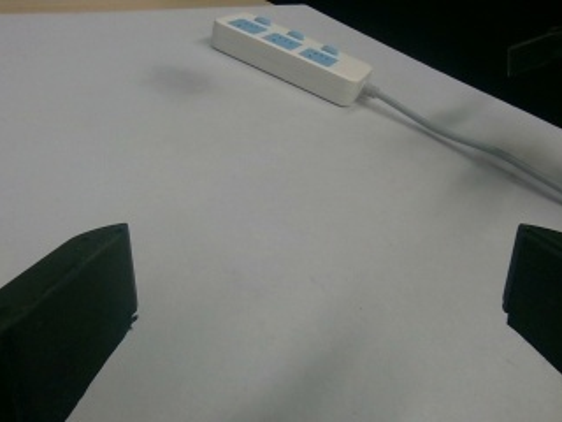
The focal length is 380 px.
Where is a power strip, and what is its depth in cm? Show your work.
Pixel: (273, 48)
Edges: (217, 21), (360, 87)
Size in pixels = sqrt((360 - 217)**2 + (87 - 21)**2) = 157 px
Physical size ~ 16.1 cm
Depth = focal length * physical size / size in pixels = 380 * 16.1 / 157 = 39.0 cm
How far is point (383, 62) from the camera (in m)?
0.506
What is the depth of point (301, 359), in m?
0.170
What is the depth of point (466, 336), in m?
0.204
